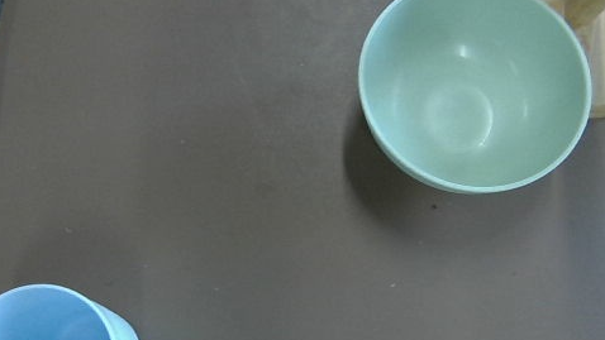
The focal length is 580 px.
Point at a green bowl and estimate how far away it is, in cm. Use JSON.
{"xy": [474, 77], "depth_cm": 38.5}
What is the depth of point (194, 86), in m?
0.392
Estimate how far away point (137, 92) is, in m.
0.390
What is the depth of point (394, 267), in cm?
36.9
